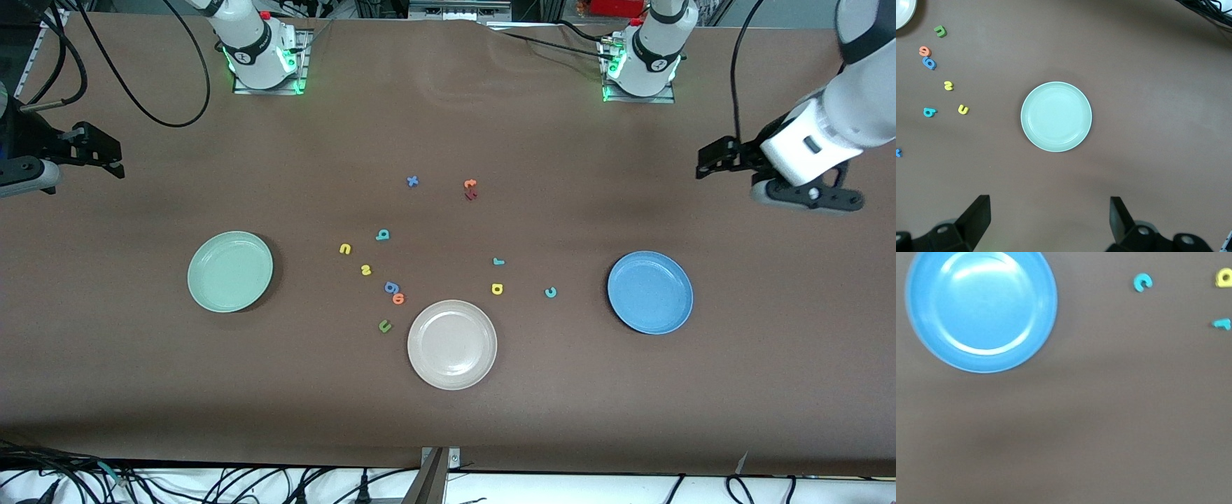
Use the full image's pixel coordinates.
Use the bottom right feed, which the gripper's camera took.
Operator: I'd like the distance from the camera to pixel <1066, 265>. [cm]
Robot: 50.7 cm
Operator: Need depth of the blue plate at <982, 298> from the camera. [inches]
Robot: 19.5 in
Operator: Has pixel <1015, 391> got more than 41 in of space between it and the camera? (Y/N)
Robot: N
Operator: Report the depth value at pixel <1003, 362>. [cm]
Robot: 50.9 cm
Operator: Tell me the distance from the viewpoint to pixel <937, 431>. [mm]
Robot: 531 mm
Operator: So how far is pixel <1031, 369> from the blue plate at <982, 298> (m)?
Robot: 0.122 m
